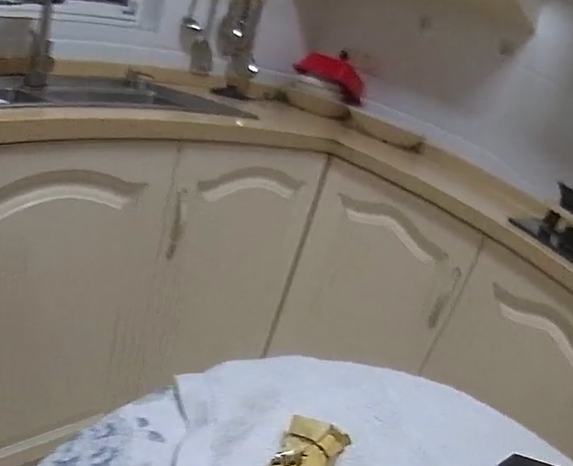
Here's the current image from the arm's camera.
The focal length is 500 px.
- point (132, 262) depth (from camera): 39.0 inches
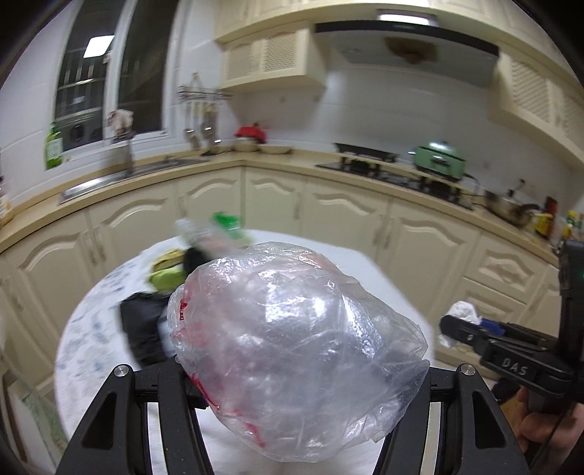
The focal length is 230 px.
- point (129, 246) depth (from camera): 36.2 inches
